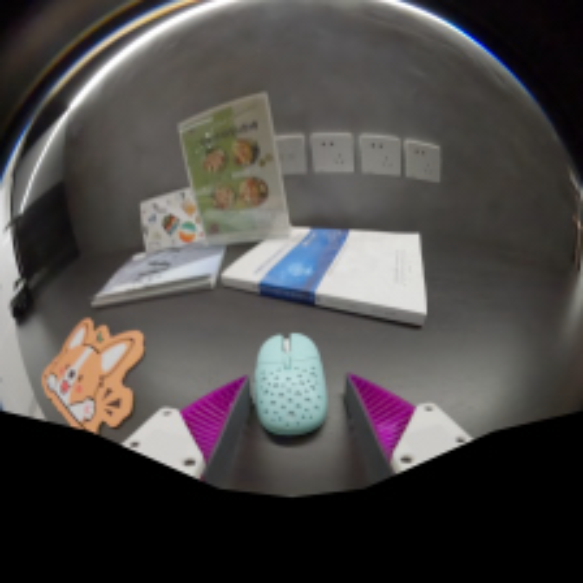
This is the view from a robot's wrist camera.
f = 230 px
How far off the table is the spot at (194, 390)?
0 millimeters
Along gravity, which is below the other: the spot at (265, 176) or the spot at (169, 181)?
The spot at (265, 176)
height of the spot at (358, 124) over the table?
259 millimeters
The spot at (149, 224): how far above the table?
85 millimeters
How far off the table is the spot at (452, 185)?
141 millimeters
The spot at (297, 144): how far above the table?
213 millimeters
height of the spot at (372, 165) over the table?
164 millimeters
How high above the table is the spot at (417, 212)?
62 millimeters
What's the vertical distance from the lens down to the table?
184 millimeters
